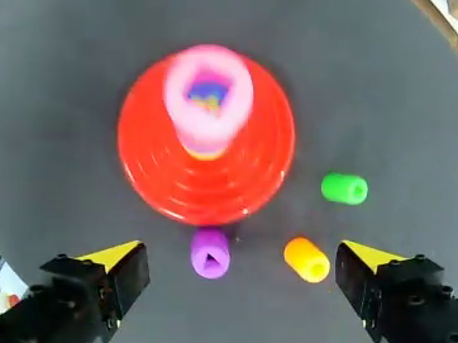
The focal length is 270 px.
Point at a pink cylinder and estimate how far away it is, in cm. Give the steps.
Pixel: (210, 119)
Edges: (169, 116), (251, 82)
Size in pixels = √((251 - 169)² + (116 - 82)²) = 89 px
Real size ≈ 3.4 cm
Distance = focal length × real size / size in pixels = 270 × 3.4 / 89 = 10.3 cm
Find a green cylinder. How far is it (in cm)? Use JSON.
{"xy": [339, 189], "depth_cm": 24.3}
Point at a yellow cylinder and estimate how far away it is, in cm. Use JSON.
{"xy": [306, 258], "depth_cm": 22.5}
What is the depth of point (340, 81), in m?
0.289
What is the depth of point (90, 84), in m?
0.243
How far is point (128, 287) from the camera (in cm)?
8.2
